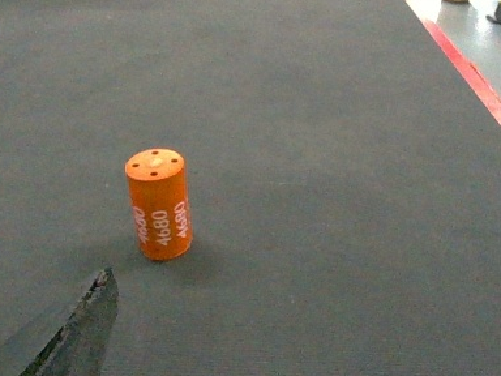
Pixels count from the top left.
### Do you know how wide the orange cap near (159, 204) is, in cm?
Around 4.2 cm.

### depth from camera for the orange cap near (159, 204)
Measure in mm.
Around 392 mm.

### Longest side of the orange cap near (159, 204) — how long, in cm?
Around 8.9 cm.

